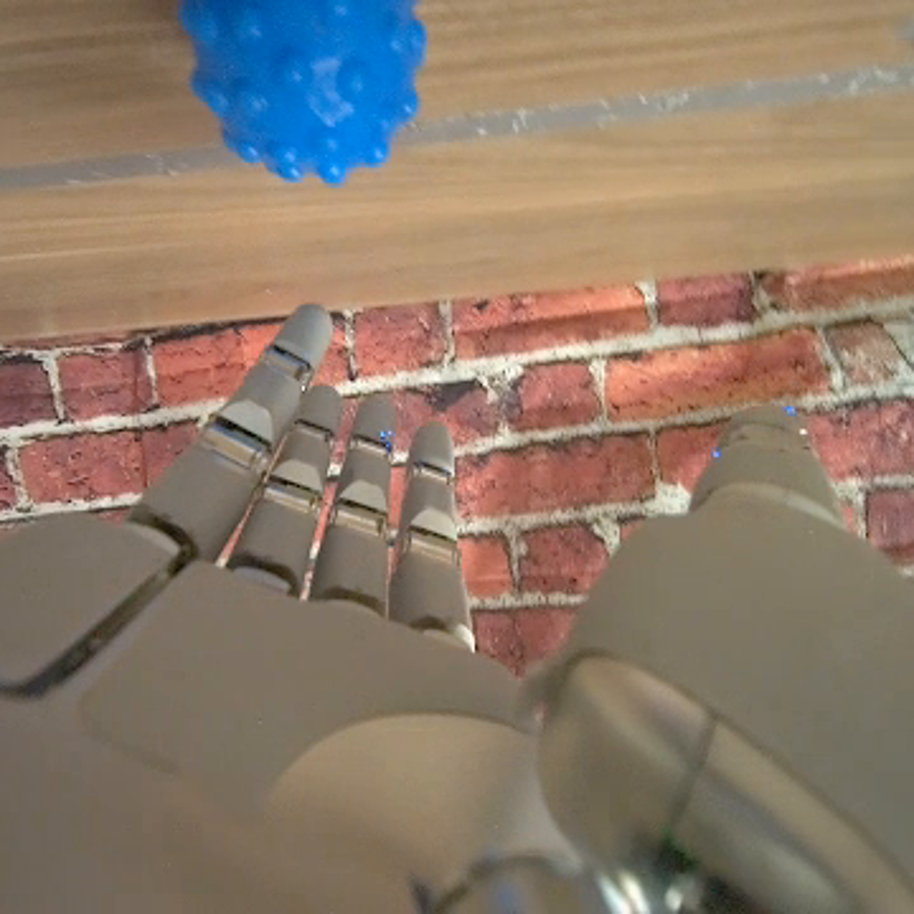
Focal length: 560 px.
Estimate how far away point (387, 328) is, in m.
0.535
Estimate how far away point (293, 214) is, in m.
0.316
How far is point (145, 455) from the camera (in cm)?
55.0
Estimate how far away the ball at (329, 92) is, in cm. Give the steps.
True span ≈ 5.5 cm
Opposite edges: (194, 92), (417, 92)
Span in pixels = 417 − 194 = 223 px
Distance from the camera = focal length × true span / span in pixels = 560 × 5.5 / 223 = 13.8 cm
